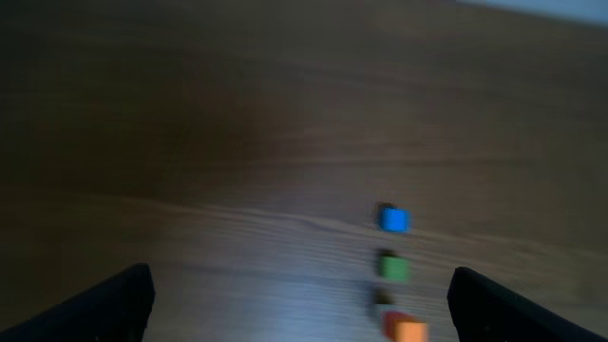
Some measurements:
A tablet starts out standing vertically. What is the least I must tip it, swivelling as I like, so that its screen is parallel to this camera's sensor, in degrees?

75

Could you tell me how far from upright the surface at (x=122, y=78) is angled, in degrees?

90

